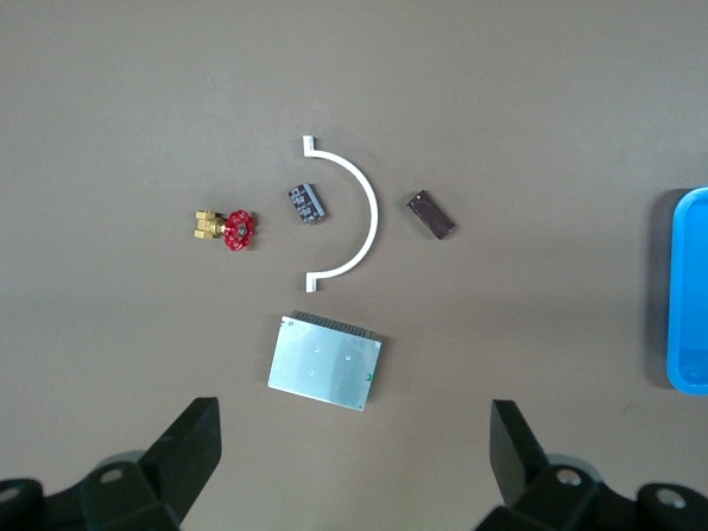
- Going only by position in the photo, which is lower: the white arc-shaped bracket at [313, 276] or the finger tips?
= the finger tips
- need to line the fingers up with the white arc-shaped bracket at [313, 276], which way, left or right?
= left
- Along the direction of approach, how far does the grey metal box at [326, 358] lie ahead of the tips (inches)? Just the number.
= 16.3
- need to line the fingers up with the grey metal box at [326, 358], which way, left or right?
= left
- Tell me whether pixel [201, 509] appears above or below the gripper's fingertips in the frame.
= below
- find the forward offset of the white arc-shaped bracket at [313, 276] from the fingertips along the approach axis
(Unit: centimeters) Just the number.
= 42.5
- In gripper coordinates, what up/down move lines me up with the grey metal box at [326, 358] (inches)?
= down: 4.4
